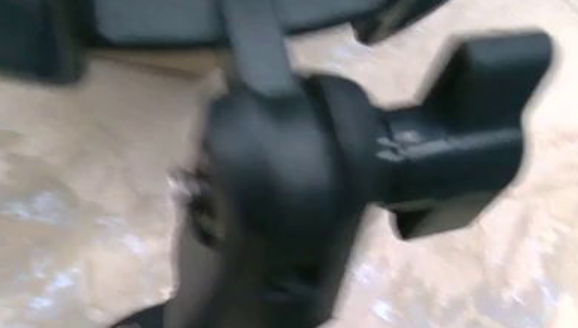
viewer distance to pixel 362,128: 7.9 cm
pixel 26,117 farther than pixel 352,179 by: 18.1 cm
pixel 417,93 depth (from camera): 32.3 cm
spatial distance pixel 478,61 to pixel 417,93: 24.8 cm
pixel 478,61 depth: 7.9 cm
pixel 234,316 / pixel 286,106 distance: 3.2 cm
viewer distance to pixel 286,106: 7.7 cm
